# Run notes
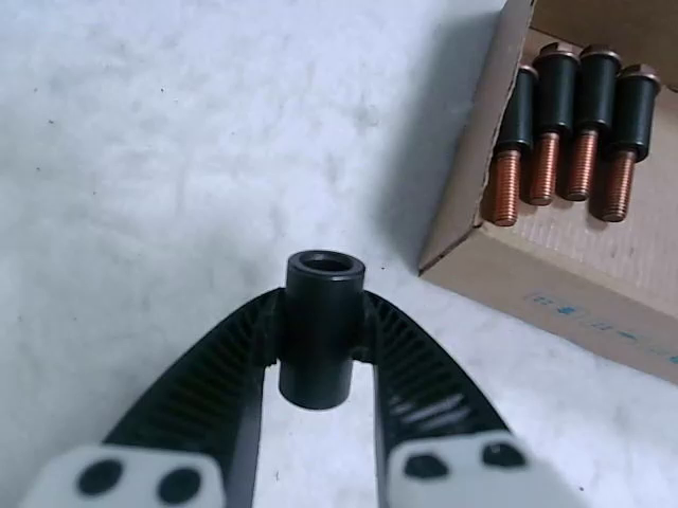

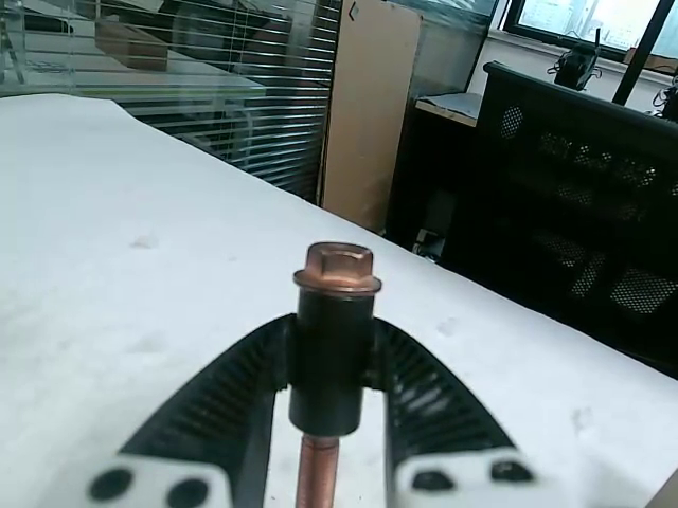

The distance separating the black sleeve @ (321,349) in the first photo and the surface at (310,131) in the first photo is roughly 11.8 cm.
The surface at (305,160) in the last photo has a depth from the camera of 129.1 cm.
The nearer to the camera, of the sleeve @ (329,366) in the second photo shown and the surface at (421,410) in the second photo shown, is the surface at (421,410) in the second photo shown.
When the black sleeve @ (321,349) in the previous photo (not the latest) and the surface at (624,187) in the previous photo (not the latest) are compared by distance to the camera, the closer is the black sleeve @ (321,349) in the previous photo (not the latest).
